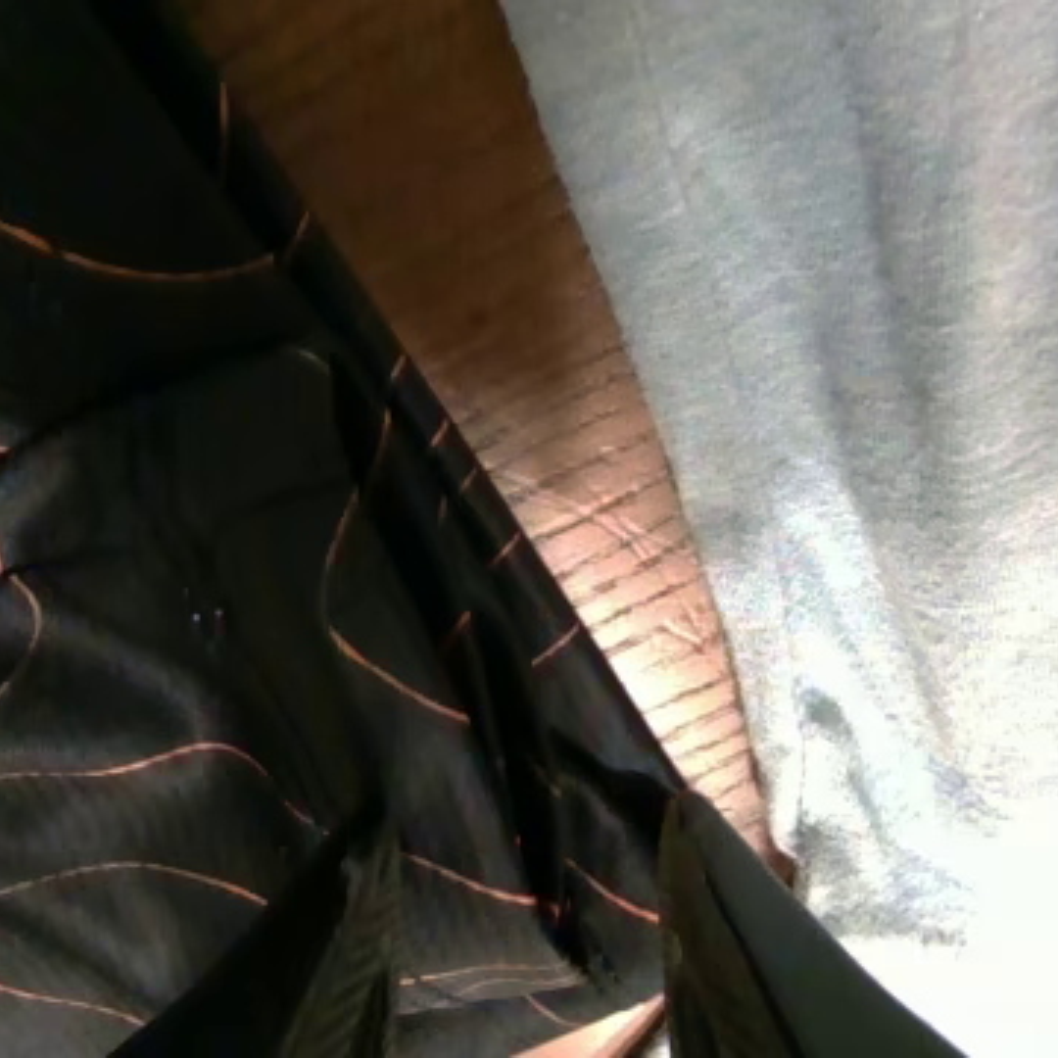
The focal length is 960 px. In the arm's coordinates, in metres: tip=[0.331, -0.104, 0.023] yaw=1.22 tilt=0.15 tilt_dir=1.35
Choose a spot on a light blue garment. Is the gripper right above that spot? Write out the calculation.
Light blue garment: pixel (1033, 248)
Going straight down, the gripper lands at: (493, 727)
Offset right in the picture: about 0.052 m
Offset up in the picture: about 0.058 m
Picture right, in the arm's axes = (cos(yaw), sin(yaw)) = (cos(1.22), sin(1.22)) = (0.344, 0.939)
Picture up, in the arm's axes = (-sin(yaw), cos(yaw)) = (-0.939, 0.344)
Move = offset right * picture right + offset up * picture up = 0.052 * (0.344, 0.939) + 0.058 * (-0.939, 0.344) = (-0.037, 0.069) m
Target = tip + move = (0.331, -0.104) + (-0.037, 0.069) = (0.294, -0.035) m
Length of the move = sqrt((-0.037)^2 + 0.069^2) = 0.078 m
Lined up (within 0.02 m)? 0.078 >= 0.02, so no
